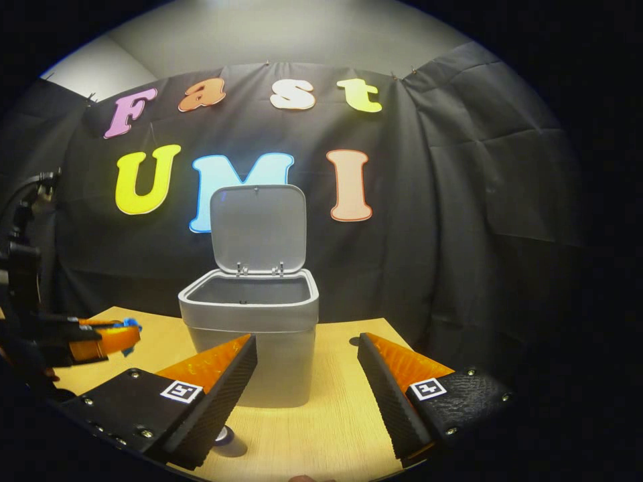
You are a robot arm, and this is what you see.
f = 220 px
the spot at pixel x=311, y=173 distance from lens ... 0.730 metres.
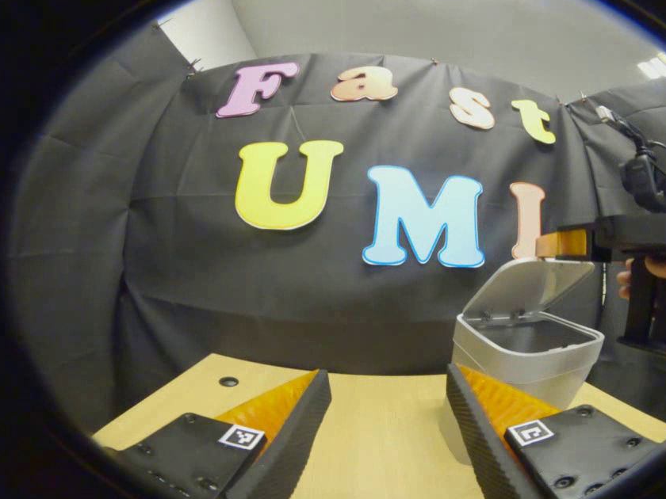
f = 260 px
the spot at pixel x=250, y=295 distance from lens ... 0.783 metres.
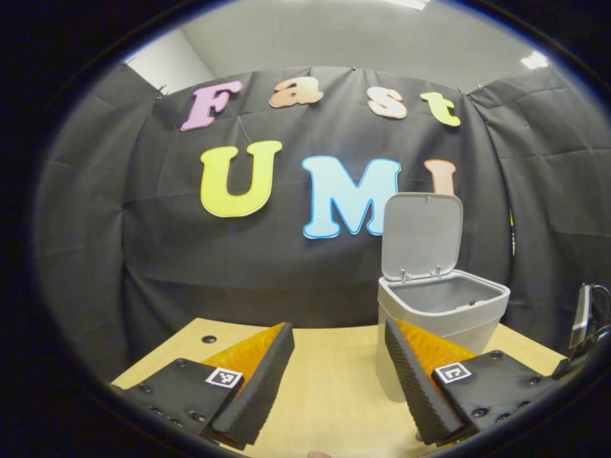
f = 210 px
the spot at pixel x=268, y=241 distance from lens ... 0.758 metres.
